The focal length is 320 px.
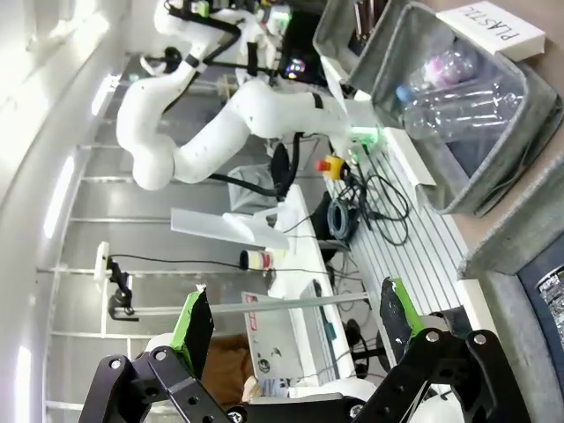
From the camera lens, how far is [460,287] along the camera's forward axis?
0.34 meters

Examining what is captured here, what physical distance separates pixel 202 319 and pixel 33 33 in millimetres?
2805

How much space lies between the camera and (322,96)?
859 mm

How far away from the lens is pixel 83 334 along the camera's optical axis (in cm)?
225.3

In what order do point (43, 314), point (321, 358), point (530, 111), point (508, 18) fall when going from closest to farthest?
point (530, 111)
point (508, 18)
point (321, 358)
point (43, 314)

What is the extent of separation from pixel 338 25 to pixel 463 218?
592mm

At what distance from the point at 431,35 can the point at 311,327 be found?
911mm

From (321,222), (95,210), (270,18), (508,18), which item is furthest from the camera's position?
(95,210)

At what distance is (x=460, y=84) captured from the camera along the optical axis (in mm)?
433

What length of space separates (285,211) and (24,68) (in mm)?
2248

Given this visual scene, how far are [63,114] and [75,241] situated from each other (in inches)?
50.79

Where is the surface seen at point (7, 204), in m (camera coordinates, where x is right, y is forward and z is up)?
(-1.999, 1.726, 0.095)

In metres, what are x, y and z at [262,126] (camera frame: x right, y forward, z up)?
(-0.051, 0.805, 0.235)

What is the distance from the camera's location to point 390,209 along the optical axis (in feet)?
2.78

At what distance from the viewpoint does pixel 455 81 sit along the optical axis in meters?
0.44

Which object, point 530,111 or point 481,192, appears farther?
point 481,192

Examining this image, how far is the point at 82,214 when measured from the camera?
292.3cm

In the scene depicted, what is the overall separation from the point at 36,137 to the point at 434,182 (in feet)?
9.58

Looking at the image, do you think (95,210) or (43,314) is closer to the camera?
(43,314)

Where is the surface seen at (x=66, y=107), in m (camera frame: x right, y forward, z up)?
(-2.209, 2.643, 1.128)

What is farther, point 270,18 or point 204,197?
point 204,197

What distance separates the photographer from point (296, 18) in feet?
5.08

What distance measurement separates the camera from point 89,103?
332.5 cm
